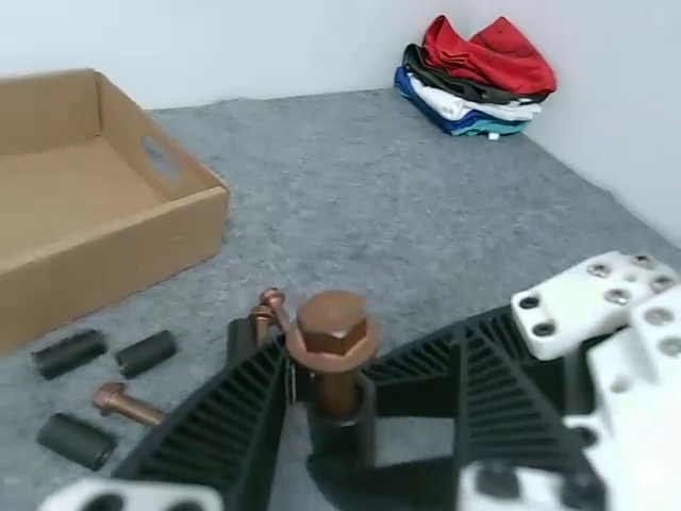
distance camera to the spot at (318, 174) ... 50.7 centimeters
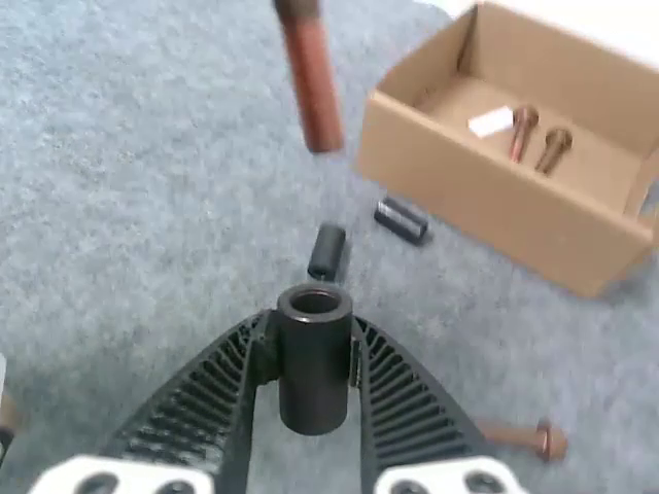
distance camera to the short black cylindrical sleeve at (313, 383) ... 11.2 centimeters
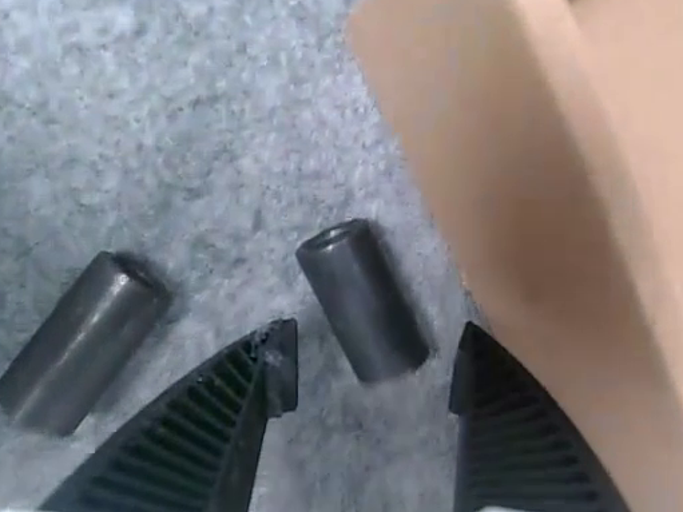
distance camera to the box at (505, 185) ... 10.2 centimeters
